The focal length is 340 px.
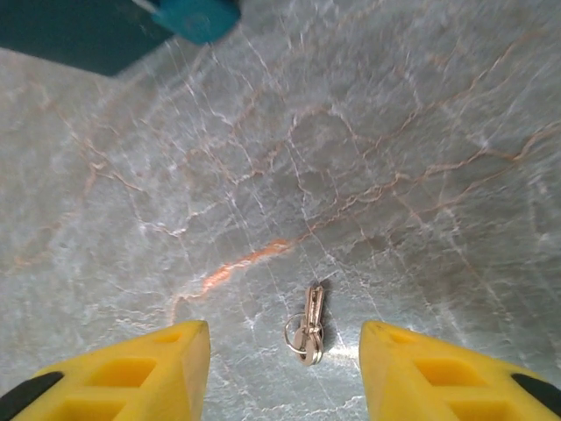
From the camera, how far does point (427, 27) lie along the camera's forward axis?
0.347 feet

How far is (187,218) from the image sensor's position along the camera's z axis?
164 mm

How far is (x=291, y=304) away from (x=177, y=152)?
3.51 inches

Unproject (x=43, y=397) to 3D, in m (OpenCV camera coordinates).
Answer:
(-0.041, 0.032, 0.058)

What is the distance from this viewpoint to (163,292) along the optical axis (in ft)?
0.58

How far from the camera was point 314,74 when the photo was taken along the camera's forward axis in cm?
12.6

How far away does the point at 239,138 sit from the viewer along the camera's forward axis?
0.14 m

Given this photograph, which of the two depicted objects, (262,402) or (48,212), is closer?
(262,402)

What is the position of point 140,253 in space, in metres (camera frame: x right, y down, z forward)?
(-0.077, 0.024, 0.184)

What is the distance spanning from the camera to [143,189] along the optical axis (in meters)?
0.18

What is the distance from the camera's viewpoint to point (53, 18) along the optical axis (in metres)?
0.13

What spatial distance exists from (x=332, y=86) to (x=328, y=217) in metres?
0.05

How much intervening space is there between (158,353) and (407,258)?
0.266 ft

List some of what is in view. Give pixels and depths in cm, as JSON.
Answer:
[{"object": "padlock", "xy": [198, 17], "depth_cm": 13.2}, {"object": "key", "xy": [307, 325], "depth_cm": 13.5}]

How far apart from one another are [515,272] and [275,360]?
0.316 feet

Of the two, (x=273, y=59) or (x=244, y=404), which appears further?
(x=244, y=404)

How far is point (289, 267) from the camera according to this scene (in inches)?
5.42

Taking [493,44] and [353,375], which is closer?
[493,44]
